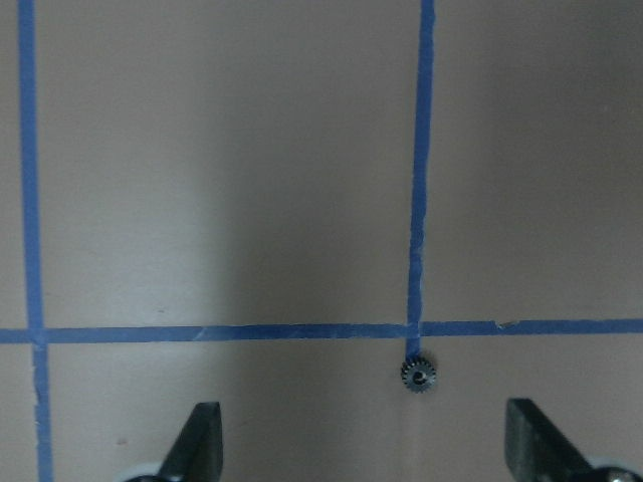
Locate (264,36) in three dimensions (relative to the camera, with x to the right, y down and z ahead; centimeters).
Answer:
(-3.7, -12.7, 28.7)

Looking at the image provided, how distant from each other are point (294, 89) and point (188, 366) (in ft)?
0.625

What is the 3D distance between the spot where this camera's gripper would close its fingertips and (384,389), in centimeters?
16.0

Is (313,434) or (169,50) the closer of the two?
(169,50)

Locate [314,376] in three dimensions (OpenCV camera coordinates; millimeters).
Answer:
(-6, 89, 309)

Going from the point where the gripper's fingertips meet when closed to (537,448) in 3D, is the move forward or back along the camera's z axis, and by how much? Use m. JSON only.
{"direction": "back", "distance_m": 0.037}

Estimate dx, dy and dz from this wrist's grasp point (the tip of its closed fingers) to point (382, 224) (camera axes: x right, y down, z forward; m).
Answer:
(0.025, -0.069, 0.141)

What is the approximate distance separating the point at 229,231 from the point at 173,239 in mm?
36

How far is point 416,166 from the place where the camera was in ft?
0.978

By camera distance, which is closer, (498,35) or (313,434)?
(498,35)

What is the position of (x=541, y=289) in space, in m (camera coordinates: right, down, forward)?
(0.144, 0.031, 0.310)

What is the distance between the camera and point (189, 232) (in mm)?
297

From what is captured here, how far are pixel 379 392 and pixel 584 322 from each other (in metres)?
0.146

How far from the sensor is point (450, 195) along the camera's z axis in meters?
0.301

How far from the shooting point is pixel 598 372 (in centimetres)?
31.7

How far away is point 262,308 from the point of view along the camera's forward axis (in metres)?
0.304

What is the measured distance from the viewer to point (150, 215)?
0.295 meters

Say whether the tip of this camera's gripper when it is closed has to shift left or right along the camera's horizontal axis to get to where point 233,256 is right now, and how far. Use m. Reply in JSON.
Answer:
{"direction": "left", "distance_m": 0.071}

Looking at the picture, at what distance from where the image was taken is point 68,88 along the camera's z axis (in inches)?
11.25

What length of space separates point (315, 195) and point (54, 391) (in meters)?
0.214

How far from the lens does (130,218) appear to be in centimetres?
29.5

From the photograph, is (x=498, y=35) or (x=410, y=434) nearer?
(x=498, y=35)

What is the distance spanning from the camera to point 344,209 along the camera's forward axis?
299 mm

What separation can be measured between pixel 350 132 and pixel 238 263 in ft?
0.361
